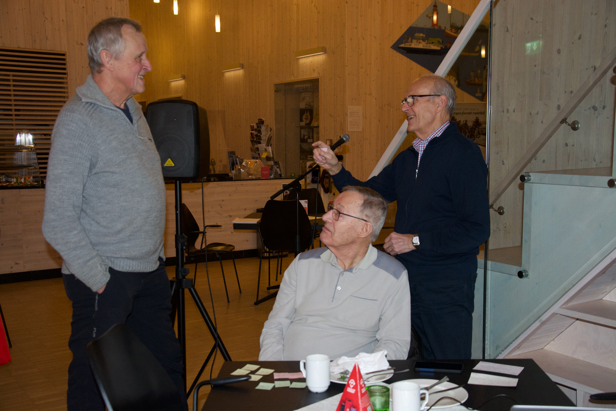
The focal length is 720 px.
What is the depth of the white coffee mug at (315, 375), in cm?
199.9
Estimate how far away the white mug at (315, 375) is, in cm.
199.9
